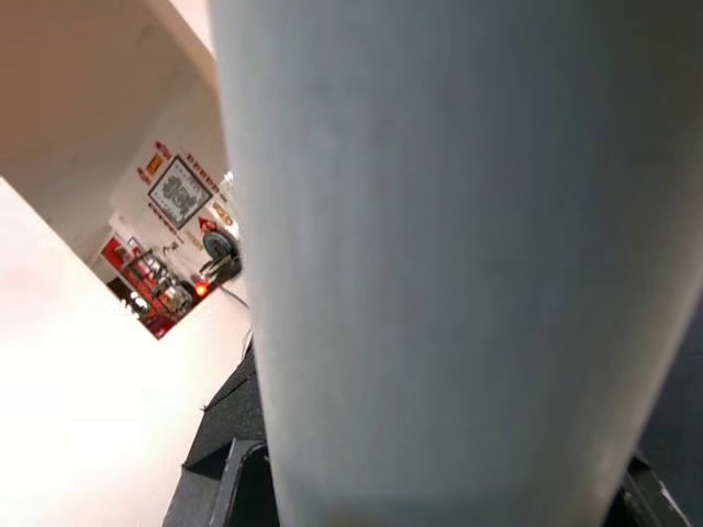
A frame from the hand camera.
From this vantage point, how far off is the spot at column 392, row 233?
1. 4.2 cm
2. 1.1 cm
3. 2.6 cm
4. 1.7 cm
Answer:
1
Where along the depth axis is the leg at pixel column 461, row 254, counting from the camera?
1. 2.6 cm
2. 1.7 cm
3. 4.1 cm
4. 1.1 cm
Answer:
3
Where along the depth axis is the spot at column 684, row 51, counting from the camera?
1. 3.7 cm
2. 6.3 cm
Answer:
1
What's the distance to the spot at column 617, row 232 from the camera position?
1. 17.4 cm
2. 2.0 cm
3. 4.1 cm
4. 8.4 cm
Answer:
3
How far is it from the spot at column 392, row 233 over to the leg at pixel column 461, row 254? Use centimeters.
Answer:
0.7 cm.
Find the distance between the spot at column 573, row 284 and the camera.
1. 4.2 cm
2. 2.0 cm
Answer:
1
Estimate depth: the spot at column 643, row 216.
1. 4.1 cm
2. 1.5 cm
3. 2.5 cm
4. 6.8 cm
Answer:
1
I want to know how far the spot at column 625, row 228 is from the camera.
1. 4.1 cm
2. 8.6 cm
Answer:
1
